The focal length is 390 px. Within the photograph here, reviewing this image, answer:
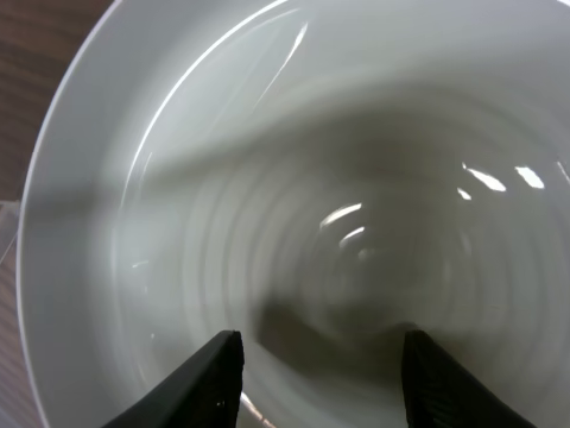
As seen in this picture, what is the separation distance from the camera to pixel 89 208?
0.390ft

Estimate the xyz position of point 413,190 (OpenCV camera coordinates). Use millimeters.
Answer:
(35, -6, 102)

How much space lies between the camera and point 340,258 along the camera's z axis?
10.6cm

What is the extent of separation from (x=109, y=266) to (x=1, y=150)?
0.064m

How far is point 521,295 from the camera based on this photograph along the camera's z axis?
0.314ft

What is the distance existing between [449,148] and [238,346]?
0.075 m

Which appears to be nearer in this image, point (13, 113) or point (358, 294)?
point (358, 294)

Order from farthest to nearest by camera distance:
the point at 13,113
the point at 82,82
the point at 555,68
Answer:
the point at 13,113 → the point at 82,82 → the point at 555,68

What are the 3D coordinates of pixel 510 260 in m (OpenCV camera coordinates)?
(0.059, 0.012, 0.096)

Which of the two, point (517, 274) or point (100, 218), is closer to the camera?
point (517, 274)

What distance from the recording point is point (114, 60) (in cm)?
10.9

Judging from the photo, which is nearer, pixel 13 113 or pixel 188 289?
pixel 188 289

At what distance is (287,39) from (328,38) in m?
0.011

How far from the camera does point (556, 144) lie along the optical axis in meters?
0.091

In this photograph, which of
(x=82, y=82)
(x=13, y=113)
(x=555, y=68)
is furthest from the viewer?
(x=13, y=113)

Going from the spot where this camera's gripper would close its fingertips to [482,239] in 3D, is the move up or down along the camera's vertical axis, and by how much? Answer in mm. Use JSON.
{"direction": "up", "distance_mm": 28}

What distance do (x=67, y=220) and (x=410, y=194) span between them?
9.9cm

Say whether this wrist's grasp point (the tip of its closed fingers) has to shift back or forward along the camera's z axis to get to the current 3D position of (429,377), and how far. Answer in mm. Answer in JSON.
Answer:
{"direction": "back", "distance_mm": 24}

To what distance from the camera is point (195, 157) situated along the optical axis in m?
0.113

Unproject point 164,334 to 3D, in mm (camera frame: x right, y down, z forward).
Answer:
(-36, 36, 119)

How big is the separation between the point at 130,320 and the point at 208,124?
2.50 inches

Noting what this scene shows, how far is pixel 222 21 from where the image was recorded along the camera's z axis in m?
0.107

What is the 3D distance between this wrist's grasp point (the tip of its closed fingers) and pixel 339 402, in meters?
0.022

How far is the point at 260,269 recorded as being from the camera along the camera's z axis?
0.112 m

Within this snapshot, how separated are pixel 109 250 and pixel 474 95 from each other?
0.370ft

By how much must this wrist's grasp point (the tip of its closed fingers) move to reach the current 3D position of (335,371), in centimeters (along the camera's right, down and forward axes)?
(0.7, 0.9, 1.2)

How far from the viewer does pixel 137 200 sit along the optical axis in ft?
0.391
